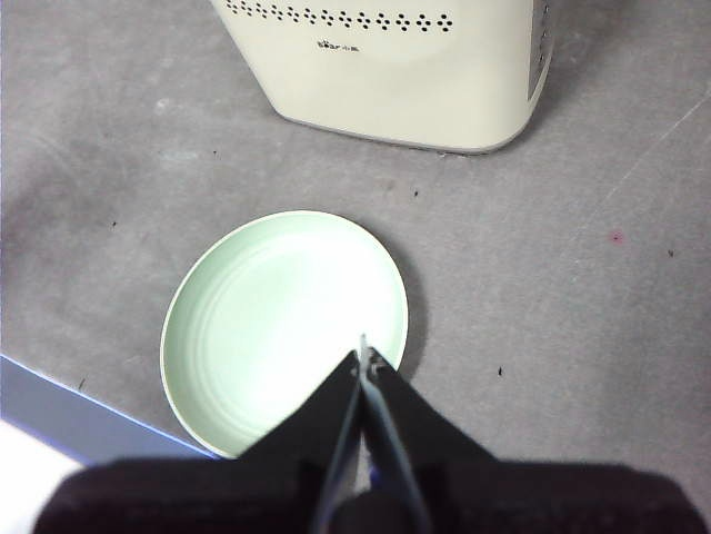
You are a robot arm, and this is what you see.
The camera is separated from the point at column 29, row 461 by 41.4 centimeters.
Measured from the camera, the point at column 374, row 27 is 32.3 centimeters away.
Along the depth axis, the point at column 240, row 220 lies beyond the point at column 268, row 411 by 8.4 centimeters.
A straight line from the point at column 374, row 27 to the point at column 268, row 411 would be 28.0 centimeters long.
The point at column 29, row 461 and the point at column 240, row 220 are 26.5 centimeters apart.
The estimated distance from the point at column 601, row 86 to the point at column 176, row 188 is 40.2 centimeters.
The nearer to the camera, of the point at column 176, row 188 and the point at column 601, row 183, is the point at column 601, row 183.
